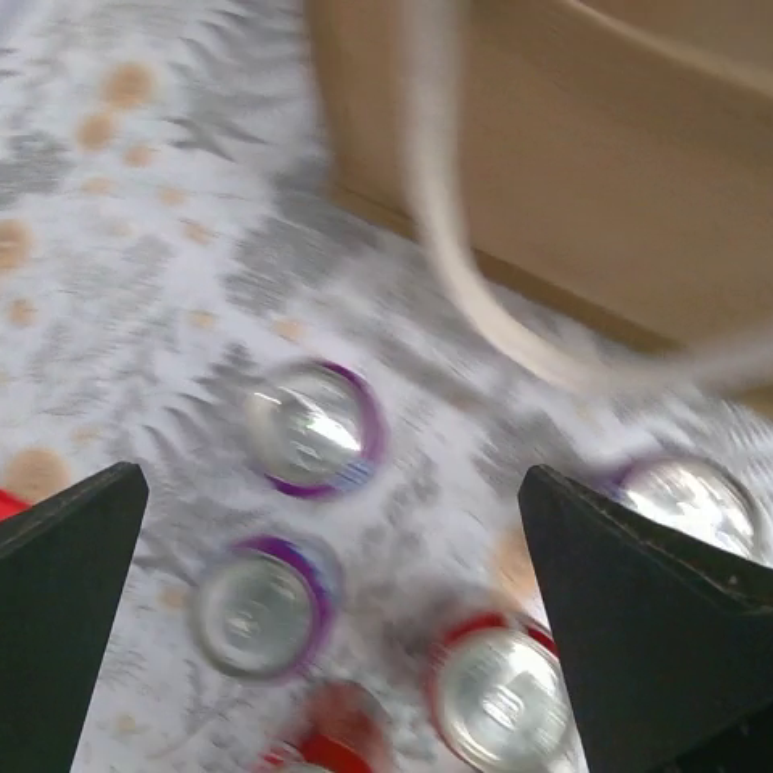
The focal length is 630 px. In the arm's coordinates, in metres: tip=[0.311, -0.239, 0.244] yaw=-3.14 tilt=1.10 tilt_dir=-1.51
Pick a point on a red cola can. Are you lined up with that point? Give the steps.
Red cola can: pixel (335, 733)
Going straight down, the gripper lands at: (379, 511)
Error right in the picture ≈ -0.017 m
Error up in the picture ≈ -0.105 m
Picture right, in the arm's axes = (cos(yaw), sin(yaw)) = (cos(-3.14), sin(-3.14)) = (-1.000, -0.002)
Picture up, in the arm's axes = (-sin(yaw), cos(yaw)) = (0.002, -1.000)
Move = error right · picture right + error up · picture up = -0.017 · (-1.000, -0.002) + (-0.105) · (0.002, -1.000) = (0.017, 0.105) m
Target = tip + move = (0.311, -0.239) + (0.017, 0.105) = (0.328, -0.134) m
Distance to move = √(0.017² + 0.105²) = 0.106 m
Lined up (within 0.02 m)? 0.106 ≥ 0.02, so no
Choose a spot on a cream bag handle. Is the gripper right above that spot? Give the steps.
Cream bag handle: pixel (432, 144)
Going straight down, the gripper lands at: (379, 511)
Error right in the picture ≈ 0.028 m
Error up in the picture ≈ 0.112 m
Picture right, in the arm's axes = (cos(yaw), sin(yaw)) = (cos(-3.14), sin(-3.14)) = (-1.000, -0.002)
Picture up, in the arm's axes = (-sin(yaw), cos(yaw)) = (0.002, -1.000)
Move = error right · picture right + error up · picture up = 0.028 · (-1.000, -0.002) + 0.112 · (0.002, -1.000) = (-0.028, -0.112) m
Target = tip + move = (0.311, -0.239) + (-0.028, -0.112) = (0.283, -0.351) m
Distance to move = √((-0.028)² + (-0.112)²) = 0.115 m
Lined up (within 0.02 m)? 0.115 ≥ 0.02, so no
